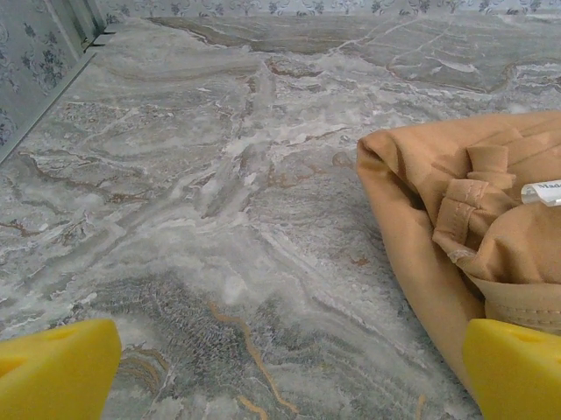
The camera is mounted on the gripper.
What is the lateral distance, with direction, from the gripper tips to the white tag seen at [546, 192]? -> It comes to 0.092 m right.
Give the horizontal offset in the image from the fingertips to the fabric seen at [474, 253]. -> Approximately 0.065 m right.
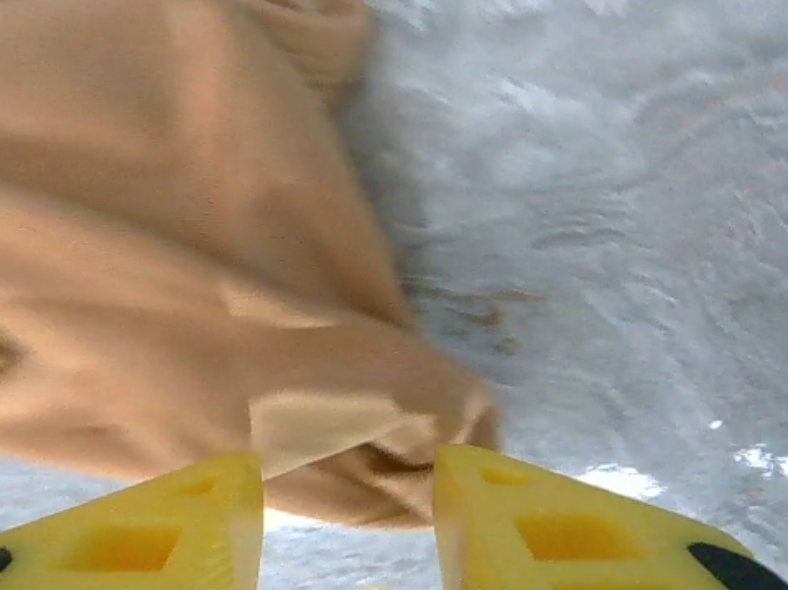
What is the lateral distance, with direction, from the gripper tips to the fabric seen at [88, 48]? -> It comes to 0.042 m left.
